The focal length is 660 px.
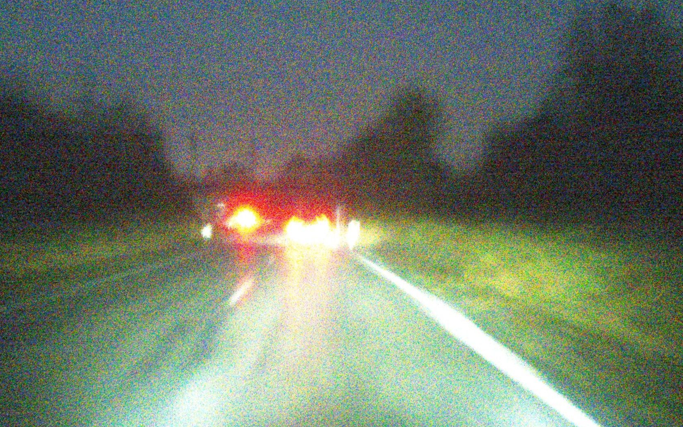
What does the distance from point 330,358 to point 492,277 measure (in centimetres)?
1395

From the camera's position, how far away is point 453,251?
30.4 meters

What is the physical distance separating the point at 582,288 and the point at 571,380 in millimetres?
8689

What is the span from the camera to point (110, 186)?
115ft

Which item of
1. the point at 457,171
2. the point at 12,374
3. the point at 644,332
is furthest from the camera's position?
the point at 457,171

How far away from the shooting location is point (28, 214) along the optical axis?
77.7 feet

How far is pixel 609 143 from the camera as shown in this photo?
1881 centimetres

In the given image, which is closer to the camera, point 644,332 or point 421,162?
point 644,332

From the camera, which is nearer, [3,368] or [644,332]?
[3,368]

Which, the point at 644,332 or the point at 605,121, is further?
the point at 605,121

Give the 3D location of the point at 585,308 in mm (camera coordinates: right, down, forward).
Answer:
(4797, 1786, 13059)

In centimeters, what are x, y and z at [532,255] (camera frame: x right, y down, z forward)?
(594, 125, 2063)

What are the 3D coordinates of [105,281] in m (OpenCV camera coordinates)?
(-5.92, 1.63, 16.52)

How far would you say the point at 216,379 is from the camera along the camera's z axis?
6.36 metres

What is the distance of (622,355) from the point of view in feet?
27.0

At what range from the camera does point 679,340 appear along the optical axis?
8.84 m

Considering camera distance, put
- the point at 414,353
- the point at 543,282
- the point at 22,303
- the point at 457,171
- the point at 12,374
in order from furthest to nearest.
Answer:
the point at 457,171 > the point at 543,282 > the point at 22,303 > the point at 414,353 > the point at 12,374

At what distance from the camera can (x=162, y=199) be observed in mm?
46566

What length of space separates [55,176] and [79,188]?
1.97 meters

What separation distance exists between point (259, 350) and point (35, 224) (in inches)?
791

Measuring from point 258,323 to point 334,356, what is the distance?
8.23 feet

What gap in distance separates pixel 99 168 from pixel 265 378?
102 feet

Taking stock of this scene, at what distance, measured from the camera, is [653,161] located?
53.5 ft
